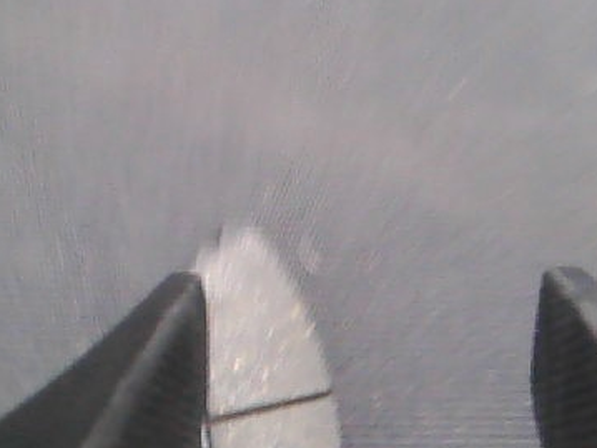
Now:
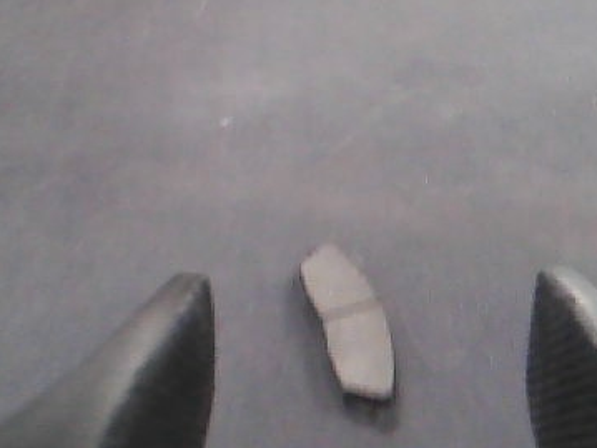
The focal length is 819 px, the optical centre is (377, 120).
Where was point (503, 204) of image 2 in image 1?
[583, 161]
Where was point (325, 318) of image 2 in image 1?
[219, 419]
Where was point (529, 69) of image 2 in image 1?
out of view
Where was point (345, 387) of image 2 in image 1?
out of view
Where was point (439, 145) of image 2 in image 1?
[489, 17]
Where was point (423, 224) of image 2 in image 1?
[437, 189]
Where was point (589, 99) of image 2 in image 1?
out of view
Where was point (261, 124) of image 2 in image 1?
out of view
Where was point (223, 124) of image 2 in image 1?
out of view
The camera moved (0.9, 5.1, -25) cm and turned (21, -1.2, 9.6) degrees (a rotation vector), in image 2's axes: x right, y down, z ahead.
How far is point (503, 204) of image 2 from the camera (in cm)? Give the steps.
Same point in image 1: (583, 161)
Lens distortion: small
Without the rotation = (583, 161) rotated by (-21, 1.2, -9.6) degrees = (651, 440)
Parallax in y = 440 - 204 = 236 px
Pixels from centre = 440 - 120 = 320 px
Depth = (focal length * move down - pixels from centre * move ahead) / parallax = (819 * 5.1 - 320 * (-25)) / 236 = (4176.9 - (-8000)) / 236 = 12176.9 / 236 = 51.6 cm
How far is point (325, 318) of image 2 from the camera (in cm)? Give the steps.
Same point in image 1: (219, 419)
Lens distortion: small
Without the rotation = (219, 419) rotated by (-21, 1.2, -9.6) degrees = (294, 859)
Parallax in y = 859 - 318 = 541 px
Pixels from centre = 859 - 120 = 739 px
Depth = (focal length * move down - pixels from centre * move ahead) / parallax = (819 * 5.1 - 739 * (-25)) / 541 = (4176.9 - (-18475)) / 541 = 22651.9 / 541 = 41.9 cm
